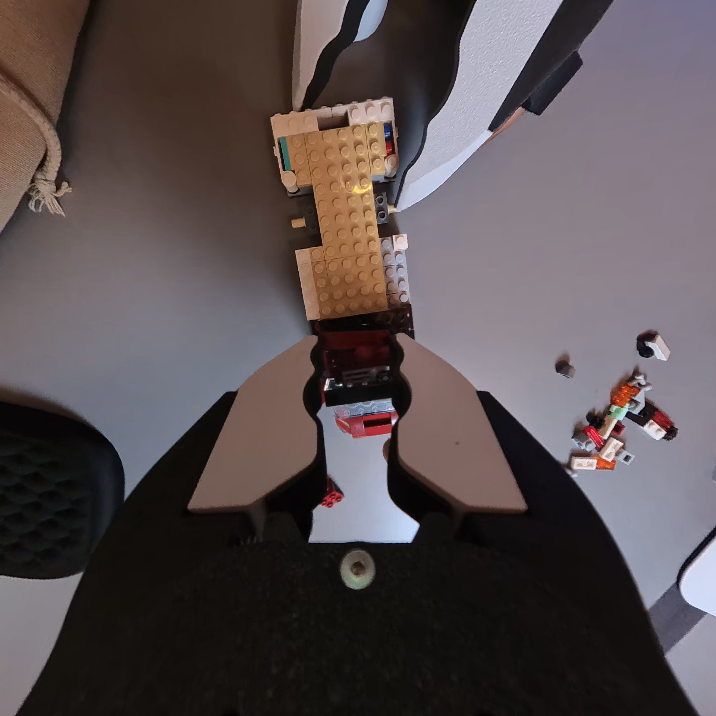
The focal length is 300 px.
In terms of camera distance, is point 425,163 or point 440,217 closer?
point 425,163

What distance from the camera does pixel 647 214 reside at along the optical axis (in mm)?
187

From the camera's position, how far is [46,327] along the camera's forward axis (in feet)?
0.642

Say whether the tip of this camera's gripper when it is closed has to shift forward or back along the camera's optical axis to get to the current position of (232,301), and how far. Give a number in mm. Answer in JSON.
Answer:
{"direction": "forward", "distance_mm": 51}

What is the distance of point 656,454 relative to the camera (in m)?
0.223

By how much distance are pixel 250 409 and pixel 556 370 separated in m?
0.207

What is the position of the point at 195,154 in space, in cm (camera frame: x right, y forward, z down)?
(-9.5, 17.6, -11.9)

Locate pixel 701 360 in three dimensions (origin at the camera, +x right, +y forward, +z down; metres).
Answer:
(0.237, 0.207, 0.001)

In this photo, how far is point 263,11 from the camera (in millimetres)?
162

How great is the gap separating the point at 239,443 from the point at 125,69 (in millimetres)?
226

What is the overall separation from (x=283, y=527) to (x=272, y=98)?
21.5 centimetres

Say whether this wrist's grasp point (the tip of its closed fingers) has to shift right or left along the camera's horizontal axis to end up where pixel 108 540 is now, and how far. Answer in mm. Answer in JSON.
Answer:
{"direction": "left", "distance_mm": 47}

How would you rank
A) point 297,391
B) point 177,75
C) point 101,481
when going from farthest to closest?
point 101,481, point 177,75, point 297,391

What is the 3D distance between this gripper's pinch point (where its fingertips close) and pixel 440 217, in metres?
0.102

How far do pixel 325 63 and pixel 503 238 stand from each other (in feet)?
0.435

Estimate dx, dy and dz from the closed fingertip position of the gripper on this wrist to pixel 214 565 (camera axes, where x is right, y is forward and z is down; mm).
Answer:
(-24, -94, 43)

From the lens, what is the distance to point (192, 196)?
0.594ft

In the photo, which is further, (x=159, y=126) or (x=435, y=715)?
(x=159, y=126)

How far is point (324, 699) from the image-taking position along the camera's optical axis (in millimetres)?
38

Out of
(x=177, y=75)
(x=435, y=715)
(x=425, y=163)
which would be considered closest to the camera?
(x=435, y=715)

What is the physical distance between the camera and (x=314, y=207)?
182mm

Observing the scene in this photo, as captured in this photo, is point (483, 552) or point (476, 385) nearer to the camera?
point (483, 552)

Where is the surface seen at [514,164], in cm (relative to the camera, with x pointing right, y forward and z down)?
(9.4, 18.0, -11.6)

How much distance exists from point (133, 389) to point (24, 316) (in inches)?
3.10

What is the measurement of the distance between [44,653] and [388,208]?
0.447 meters

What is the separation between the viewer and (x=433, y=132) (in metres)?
0.135

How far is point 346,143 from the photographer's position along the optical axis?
15.8cm
